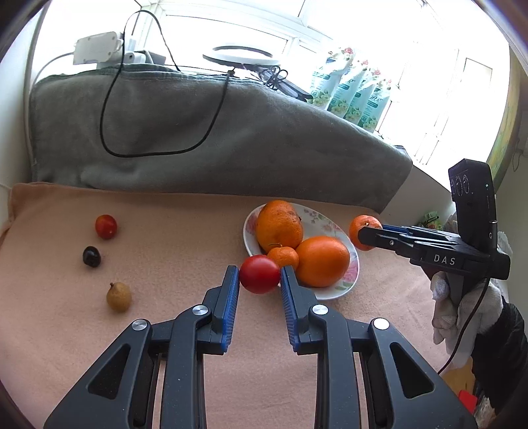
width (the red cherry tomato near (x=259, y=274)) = 1.0 inches
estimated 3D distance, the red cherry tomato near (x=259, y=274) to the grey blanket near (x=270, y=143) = 8.6 inches
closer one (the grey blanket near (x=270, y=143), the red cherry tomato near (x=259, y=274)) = the red cherry tomato
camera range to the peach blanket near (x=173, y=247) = 9.4 inches
